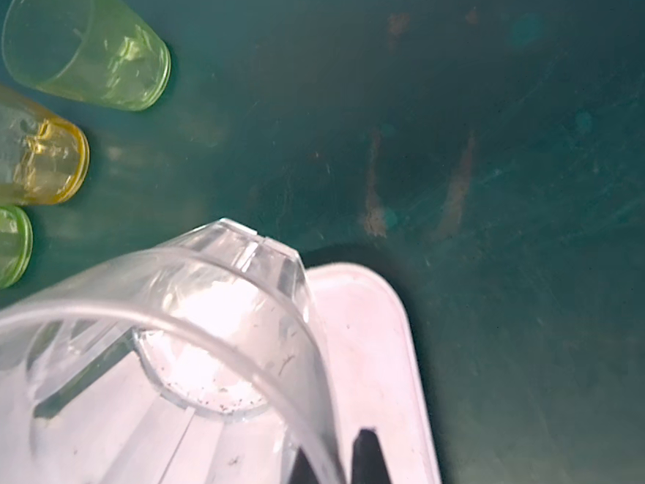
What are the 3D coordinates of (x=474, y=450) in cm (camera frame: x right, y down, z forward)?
(7.2, 9.0, 24.6)

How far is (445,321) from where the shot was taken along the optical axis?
0.834 feet

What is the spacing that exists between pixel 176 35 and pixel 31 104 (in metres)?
0.10

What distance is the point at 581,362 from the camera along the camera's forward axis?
231mm

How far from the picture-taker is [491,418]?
0.800ft

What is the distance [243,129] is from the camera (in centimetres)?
30.9

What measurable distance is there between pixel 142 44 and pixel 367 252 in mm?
192

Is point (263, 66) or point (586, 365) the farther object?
point (263, 66)

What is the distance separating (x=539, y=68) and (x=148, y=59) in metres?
0.24

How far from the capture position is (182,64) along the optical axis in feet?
1.09

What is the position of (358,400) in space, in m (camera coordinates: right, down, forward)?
(0.019, 0.074, 0.265)

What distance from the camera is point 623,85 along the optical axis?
229mm

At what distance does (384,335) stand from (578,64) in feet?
0.52

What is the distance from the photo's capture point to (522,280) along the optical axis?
0.794ft

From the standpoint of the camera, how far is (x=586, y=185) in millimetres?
233

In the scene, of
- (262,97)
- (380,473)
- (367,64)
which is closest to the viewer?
(380,473)

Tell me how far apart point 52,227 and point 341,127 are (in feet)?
0.77

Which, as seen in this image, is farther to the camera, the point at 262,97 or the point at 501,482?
the point at 262,97

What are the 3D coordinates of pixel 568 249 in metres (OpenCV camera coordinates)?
(0.116, 0.002, 0.235)

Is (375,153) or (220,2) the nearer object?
(375,153)

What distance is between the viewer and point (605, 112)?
23.2cm

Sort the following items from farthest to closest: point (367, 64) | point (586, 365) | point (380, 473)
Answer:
point (367, 64), point (586, 365), point (380, 473)

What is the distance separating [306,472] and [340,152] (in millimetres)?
214
